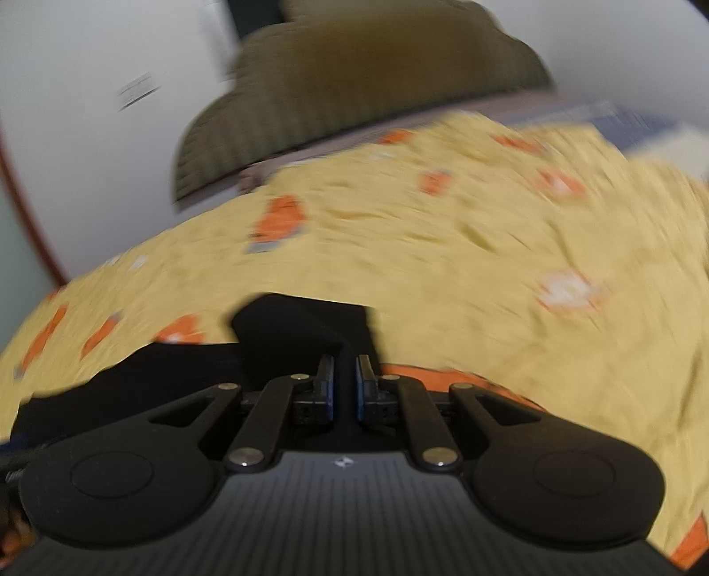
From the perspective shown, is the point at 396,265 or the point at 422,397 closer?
the point at 422,397

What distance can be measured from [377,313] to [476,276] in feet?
0.32

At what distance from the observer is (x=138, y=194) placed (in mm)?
1118

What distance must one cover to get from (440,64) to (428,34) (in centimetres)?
17.1

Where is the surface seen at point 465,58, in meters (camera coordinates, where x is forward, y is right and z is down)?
(1.341, 0.592, -1.212)

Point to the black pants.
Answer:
[301,328]

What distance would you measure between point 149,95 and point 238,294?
1214mm

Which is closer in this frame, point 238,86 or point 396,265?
point 396,265

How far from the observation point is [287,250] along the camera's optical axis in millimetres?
417

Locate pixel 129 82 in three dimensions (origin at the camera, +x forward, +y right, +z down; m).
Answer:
(0.898, -0.914, -0.839)

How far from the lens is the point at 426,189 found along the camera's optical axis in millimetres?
465

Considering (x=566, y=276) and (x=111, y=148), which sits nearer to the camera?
(x=566, y=276)

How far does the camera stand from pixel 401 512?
4.4 centimetres

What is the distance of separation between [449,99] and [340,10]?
2.315 ft

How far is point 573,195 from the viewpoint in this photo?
35.8 cm

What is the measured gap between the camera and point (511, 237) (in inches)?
12.38

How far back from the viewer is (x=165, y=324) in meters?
0.35

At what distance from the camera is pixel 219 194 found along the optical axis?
1.24 meters
